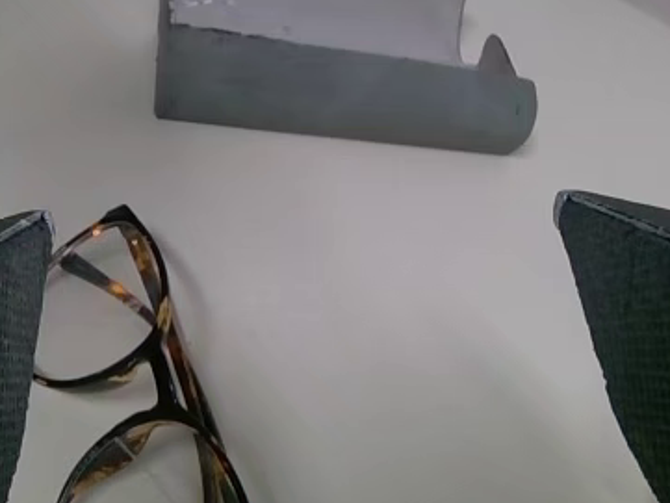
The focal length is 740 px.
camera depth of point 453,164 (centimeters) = 31.2
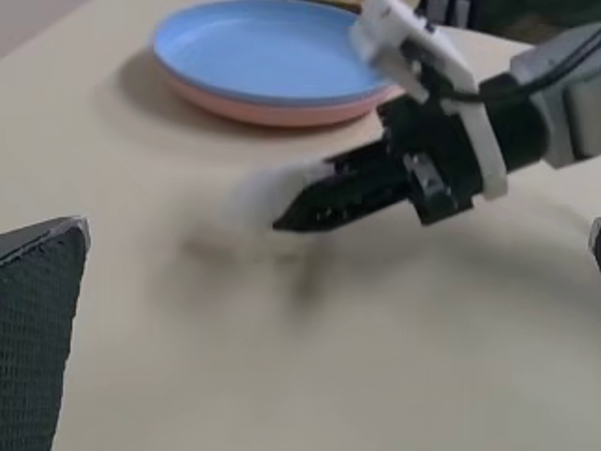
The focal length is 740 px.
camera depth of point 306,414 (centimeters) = 30.1
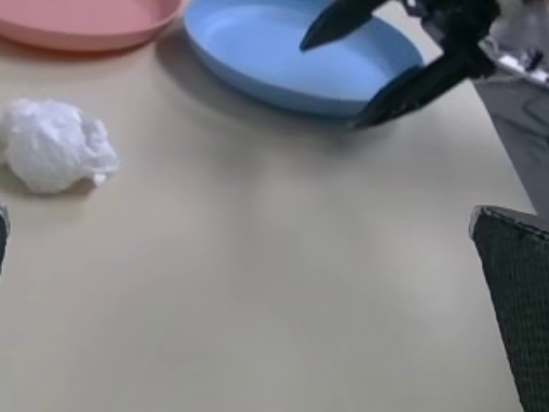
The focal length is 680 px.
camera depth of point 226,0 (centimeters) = 55.1
